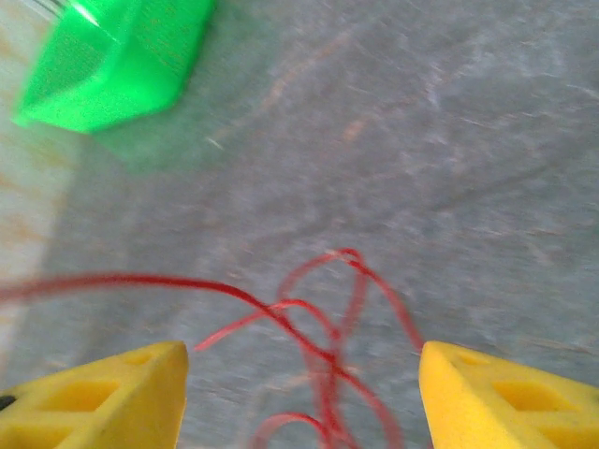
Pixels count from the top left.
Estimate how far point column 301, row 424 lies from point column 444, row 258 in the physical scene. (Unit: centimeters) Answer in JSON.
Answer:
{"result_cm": 13.2}
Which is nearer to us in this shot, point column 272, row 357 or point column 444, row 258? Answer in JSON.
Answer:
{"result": "point column 444, row 258"}
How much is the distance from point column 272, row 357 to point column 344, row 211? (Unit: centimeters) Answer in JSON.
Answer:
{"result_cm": 11.3}
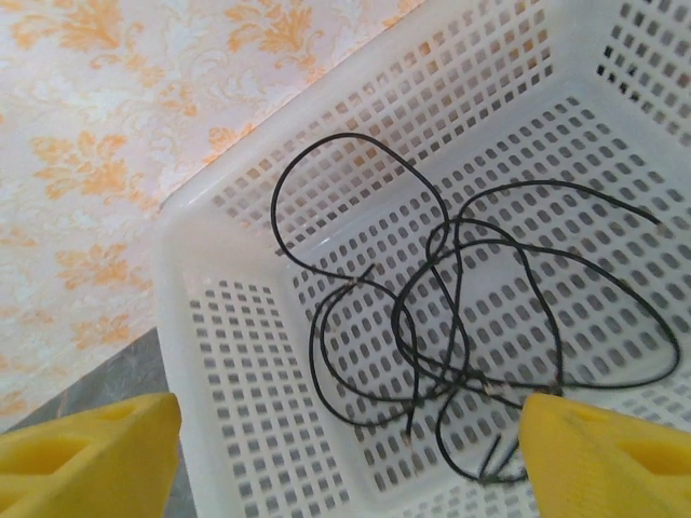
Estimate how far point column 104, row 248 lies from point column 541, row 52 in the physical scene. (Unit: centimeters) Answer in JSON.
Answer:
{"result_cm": 33.8}
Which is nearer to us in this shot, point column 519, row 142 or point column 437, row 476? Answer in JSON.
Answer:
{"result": "point column 437, row 476"}
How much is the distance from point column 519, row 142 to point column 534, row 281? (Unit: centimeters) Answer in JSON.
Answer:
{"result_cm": 10.4}
